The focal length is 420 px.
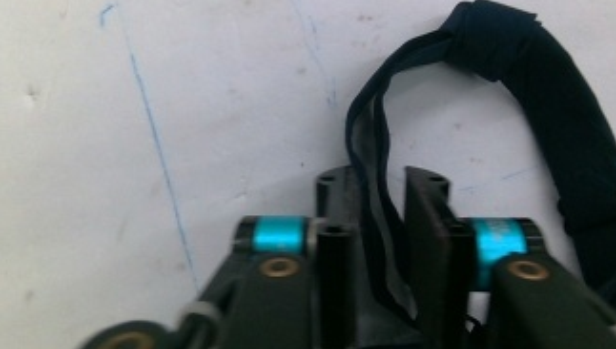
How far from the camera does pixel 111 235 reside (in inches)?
4.84

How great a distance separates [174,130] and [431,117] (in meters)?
0.078

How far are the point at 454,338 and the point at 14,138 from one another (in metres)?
0.137

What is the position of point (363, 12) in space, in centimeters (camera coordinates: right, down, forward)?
(1.8, -5.2, 13.2)

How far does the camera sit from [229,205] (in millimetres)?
122

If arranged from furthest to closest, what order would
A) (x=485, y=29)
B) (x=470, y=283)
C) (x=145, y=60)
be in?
(x=145, y=60) > (x=485, y=29) > (x=470, y=283)

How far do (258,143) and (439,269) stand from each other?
2.76 inches

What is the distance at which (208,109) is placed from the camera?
0.129m

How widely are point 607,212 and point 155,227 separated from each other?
123 mm

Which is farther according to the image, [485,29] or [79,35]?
[79,35]

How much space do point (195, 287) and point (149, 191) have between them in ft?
0.102

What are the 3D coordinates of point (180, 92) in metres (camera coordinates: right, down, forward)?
(-0.039, -0.025, 0.131)

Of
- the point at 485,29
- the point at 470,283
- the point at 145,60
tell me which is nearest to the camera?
the point at 470,283

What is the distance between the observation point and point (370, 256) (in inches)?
3.88

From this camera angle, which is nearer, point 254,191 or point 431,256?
point 431,256

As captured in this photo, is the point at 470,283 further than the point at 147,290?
No

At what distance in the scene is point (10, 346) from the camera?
11.9 cm

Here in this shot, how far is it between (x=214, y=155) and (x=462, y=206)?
74 millimetres

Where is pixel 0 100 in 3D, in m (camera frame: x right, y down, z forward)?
(-0.095, -0.023, 0.136)

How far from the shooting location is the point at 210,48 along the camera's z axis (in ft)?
0.440

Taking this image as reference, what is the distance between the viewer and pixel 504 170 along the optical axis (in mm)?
116

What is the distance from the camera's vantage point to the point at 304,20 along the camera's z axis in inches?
5.25

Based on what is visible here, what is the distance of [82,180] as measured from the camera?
12.8cm
